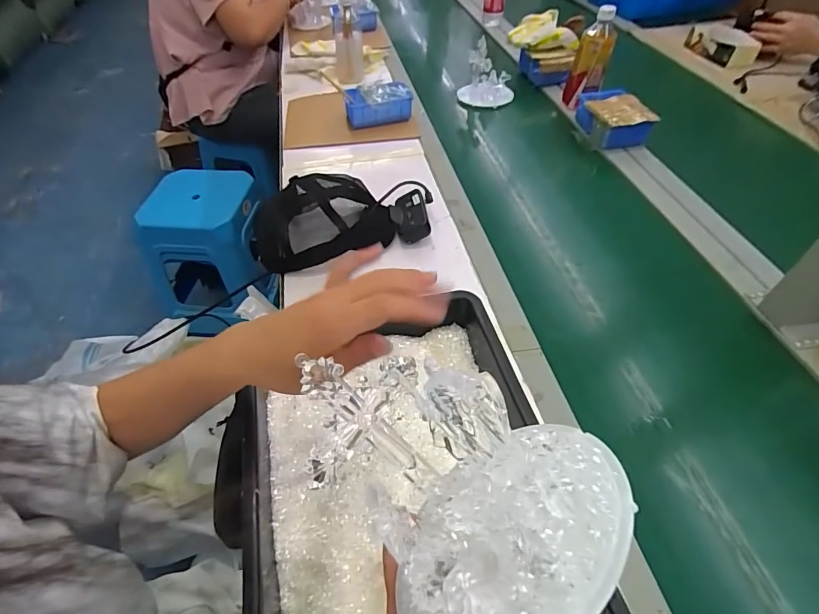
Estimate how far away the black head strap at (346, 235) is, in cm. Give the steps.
Edges: (253, 246), (388, 208)
Actual size: about 22.9 cm
Size in pixels = sqrt((388 - 253)^2 + (246 - 208)^2) = 140 px
Focal length: about 440 px
Depth = focal length * actual size / size in pixels = 440 * 22.9 / 140 = 72.0 cm
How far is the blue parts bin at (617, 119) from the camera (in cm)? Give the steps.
Edges: (575, 119), (659, 119)
Actual size: about 17.2 cm
Size in pixels = 659 - 575 = 84 px
Depth = focal length * actual size / size in pixels = 440 * 17.2 / 84 = 90.1 cm
